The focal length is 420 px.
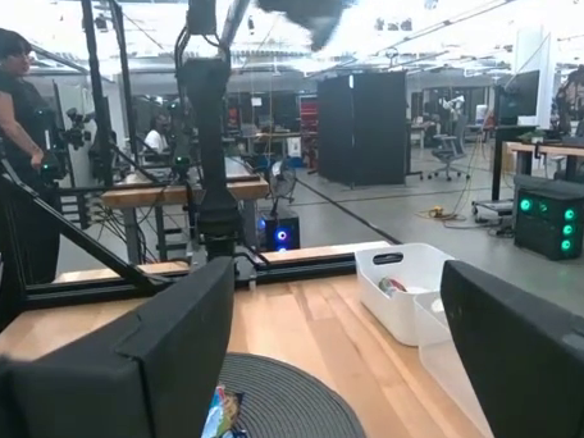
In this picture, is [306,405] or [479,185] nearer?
[306,405]

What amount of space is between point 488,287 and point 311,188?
5314mm

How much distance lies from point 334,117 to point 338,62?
68.1cm

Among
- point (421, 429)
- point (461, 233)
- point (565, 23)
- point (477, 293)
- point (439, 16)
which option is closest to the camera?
point (477, 293)

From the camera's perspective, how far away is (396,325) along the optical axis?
56.0 cm

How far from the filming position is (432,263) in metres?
0.689

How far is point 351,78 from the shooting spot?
199.70 inches

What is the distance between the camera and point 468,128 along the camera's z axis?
5.134m

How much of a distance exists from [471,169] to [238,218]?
201.03 inches

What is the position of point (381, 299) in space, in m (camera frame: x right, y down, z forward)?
(0.129, 0.115, 0.594)

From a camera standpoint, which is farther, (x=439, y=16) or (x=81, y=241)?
(x=439, y=16)

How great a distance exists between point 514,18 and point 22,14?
5.354 meters

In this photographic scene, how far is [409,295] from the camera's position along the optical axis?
527mm

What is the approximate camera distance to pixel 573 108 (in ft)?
11.485

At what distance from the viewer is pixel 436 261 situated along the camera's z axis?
26.84 inches

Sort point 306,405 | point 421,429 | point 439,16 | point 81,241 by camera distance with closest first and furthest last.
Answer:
point 421,429, point 306,405, point 81,241, point 439,16

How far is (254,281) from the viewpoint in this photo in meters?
0.774

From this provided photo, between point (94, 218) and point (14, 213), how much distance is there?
1639mm

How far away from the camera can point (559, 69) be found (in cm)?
428.8

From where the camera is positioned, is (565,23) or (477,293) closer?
(477,293)

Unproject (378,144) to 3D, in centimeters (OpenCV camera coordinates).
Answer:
(112.2, -97.0, 529.3)

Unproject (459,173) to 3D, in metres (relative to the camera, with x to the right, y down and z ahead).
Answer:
(2.199, -0.599, 5.349)

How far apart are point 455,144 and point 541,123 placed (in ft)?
4.623
